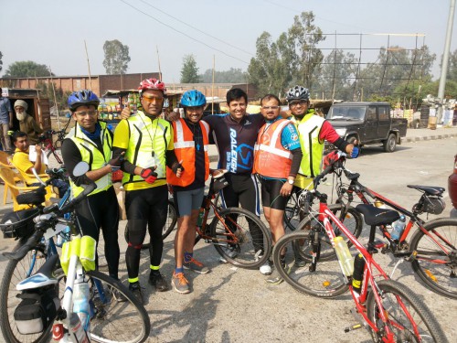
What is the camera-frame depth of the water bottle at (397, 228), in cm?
340.2
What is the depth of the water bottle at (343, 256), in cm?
282.8
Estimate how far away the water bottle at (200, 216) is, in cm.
429.7
